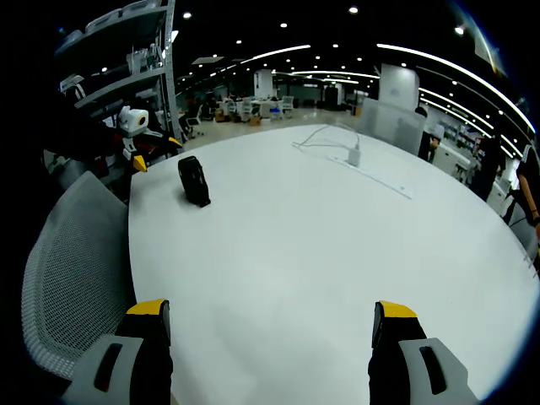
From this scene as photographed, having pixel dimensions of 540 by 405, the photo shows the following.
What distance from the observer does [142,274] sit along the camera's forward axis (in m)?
0.20

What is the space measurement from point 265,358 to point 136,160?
1.365ft

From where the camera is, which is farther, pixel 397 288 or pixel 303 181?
pixel 303 181

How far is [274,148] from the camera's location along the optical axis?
541 mm

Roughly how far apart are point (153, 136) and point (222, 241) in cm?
33.5

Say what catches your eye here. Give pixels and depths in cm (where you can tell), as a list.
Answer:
- grey mesh chair [68,254]
- tape measure [195,180]: 32.8 cm

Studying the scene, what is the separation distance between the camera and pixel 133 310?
0.247 feet

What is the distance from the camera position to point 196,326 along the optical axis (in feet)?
0.52

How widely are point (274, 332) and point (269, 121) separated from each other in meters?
4.53

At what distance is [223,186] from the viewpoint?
0.37 meters

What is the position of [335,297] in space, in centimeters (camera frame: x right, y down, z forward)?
(7.5, 9.6, 18.4)

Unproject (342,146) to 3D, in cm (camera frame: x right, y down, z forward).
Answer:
(25.2, -24.7, 56.9)

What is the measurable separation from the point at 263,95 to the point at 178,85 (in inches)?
104.44

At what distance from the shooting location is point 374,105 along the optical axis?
84.9 centimetres

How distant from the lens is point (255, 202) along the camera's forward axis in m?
0.33

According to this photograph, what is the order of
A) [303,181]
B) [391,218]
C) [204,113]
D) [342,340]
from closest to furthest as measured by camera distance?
1. [342,340]
2. [391,218]
3. [303,181]
4. [204,113]

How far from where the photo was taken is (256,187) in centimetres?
36.5

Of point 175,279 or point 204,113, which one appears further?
point 204,113
